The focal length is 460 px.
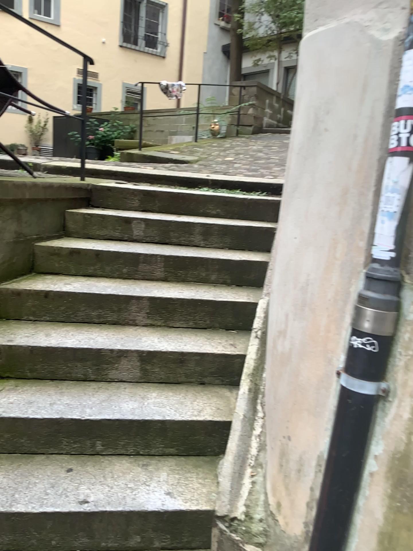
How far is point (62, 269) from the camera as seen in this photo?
2.76m

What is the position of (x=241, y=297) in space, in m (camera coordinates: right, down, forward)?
(0.21, 0.16, 2.67)

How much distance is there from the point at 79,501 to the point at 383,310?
50.5 inches

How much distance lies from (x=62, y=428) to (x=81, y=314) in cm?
73

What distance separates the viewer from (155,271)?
2.84 m

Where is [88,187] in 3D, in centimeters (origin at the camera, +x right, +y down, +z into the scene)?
(-85, -59, 331)

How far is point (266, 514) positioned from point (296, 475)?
247 mm

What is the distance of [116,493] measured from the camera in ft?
5.72

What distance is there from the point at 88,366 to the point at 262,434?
949 millimetres

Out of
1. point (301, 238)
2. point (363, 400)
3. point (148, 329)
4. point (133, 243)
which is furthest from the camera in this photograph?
point (133, 243)

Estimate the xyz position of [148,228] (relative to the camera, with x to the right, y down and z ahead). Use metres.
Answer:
(-0.40, -0.29, 3.19)

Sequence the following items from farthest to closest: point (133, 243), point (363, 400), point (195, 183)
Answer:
point (195, 183), point (133, 243), point (363, 400)

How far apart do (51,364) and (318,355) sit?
135 cm

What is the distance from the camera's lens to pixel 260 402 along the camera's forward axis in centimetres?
190

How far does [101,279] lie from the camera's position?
269 cm

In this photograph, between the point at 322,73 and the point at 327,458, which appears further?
the point at 322,73

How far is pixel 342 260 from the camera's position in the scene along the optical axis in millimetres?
1413

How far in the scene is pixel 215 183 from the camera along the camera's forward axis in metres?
3.83

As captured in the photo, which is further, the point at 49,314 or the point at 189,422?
the point at 49,314

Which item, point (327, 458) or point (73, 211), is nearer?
point (327, 458)

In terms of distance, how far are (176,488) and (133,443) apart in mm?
294

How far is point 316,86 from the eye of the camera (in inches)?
62.2

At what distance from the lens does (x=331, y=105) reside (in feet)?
4.94
